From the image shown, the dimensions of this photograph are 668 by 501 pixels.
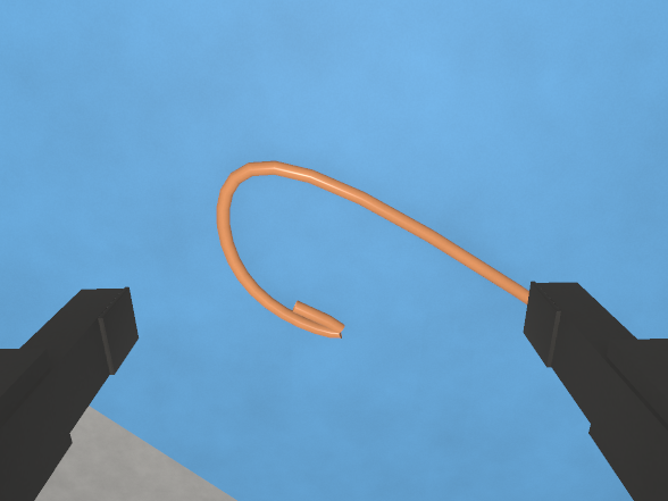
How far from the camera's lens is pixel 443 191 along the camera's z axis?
0.749ft

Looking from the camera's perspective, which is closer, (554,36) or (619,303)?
(554,36)

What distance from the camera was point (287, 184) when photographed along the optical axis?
0.231 metres

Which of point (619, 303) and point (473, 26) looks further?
point (619, 303)

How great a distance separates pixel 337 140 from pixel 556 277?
125mm

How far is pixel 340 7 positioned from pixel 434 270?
0.125 m

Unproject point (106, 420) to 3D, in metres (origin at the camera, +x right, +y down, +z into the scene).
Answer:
(-0.545, 0.408, 1.198)

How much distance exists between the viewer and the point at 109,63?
0.704ft

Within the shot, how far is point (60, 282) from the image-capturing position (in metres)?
0.256

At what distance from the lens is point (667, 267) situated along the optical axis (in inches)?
9.31

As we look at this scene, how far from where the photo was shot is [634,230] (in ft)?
0.756

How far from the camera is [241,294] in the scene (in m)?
0.254

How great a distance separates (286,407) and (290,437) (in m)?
0.022

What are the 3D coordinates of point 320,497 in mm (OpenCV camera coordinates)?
(-8, 151, 305)

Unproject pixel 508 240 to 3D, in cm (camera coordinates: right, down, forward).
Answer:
(8.3, -0.5, 23.5)

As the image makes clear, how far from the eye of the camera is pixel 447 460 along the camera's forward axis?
0.947ft

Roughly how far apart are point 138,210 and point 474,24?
171 millimetres

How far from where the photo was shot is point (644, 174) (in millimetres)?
220

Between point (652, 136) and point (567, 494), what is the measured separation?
211mm
